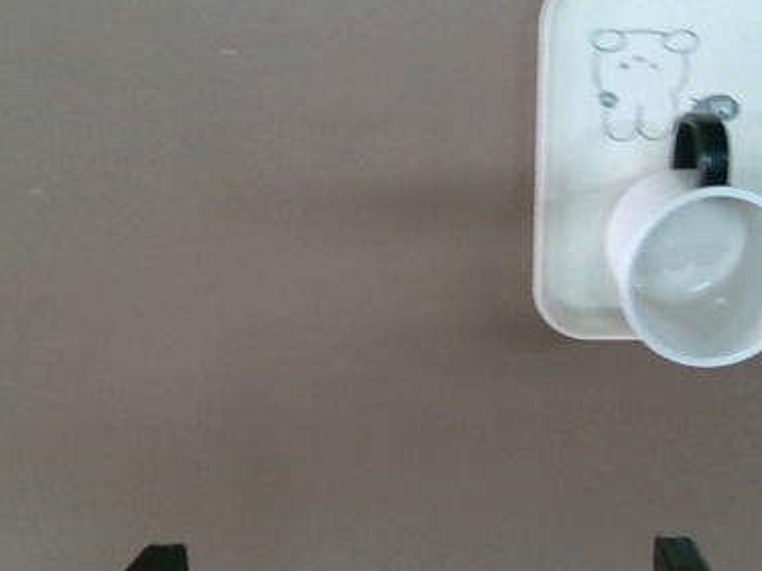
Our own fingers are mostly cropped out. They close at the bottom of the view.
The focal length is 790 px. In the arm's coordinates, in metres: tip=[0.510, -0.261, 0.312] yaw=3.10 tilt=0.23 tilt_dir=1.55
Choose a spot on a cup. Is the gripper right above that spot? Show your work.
Cup: pixel (706, 261)
Where the gripper would land: (454, 195)
Gap right in the image ~ 0.154 m
Gap up in the image ~ -0.044 m
Image right, in the arm's axes = (cos(yaw), sin(yaw)) = (cos(3.10), sin(3.10)) = (-0.999, 0.042)
Image up, in the arm's axes = (-sin(yaw), cos(yaw)) = (-0.042, -0.999)
Move = gap right * image right + gap up * image up = 0.154 * (-0.999, 0.042) + (-0.044) * (-0.042, -0.999) = (-0.152, 0.050) m
Goal = tip + move = (0.510, -0.261) + (-0.152, 0.050) = (0.358, -0.211) m
Distance to move = sqrt((-0.152)**2 + 0.050**2) = 0.160 m
Lined up (within 0.02 m)? 0.160 >= 0.02, so no
